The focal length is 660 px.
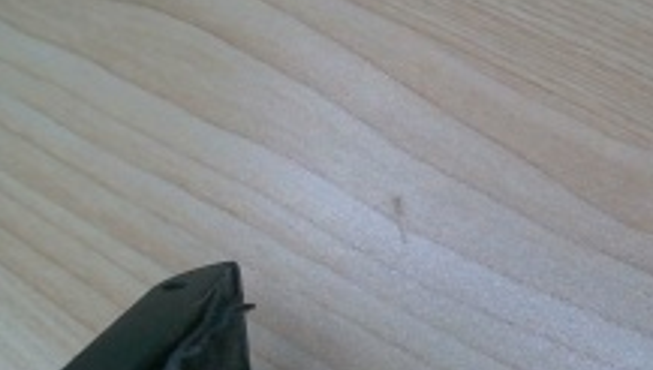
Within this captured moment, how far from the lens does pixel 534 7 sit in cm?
14.4

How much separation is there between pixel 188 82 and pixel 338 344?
0.219 ft

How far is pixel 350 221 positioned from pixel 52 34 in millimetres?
82

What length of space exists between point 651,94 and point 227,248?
0.088 meters

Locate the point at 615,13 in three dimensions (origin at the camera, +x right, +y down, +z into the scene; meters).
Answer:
(0.064, -0.038, 0.140)

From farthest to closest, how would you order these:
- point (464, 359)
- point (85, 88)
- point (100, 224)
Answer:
point (85, 88) > point (100, 224) > point (464, 359)

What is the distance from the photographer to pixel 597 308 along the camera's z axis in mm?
102

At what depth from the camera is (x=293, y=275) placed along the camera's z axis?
0.114m

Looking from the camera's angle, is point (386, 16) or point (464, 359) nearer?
point (464, 359)

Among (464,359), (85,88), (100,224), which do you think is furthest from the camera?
(85,88)

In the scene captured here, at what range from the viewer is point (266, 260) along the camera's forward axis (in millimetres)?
116

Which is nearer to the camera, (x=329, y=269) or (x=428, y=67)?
(x=329, y=269)

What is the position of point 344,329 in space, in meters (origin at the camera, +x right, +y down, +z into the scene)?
(0.003, 0.024, 0.107)

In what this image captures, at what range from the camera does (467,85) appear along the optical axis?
0.437ft

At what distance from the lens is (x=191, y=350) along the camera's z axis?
7.1 centimetres

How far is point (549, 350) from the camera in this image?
0.099m

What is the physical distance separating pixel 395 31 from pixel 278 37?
2.5 cm

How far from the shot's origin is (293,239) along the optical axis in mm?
118

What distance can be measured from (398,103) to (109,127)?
5.7cm

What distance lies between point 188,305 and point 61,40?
0.097m

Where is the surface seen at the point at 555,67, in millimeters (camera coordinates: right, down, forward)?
(47, -25, 133)

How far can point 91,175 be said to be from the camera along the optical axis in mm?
132

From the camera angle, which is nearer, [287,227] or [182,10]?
[287,227]
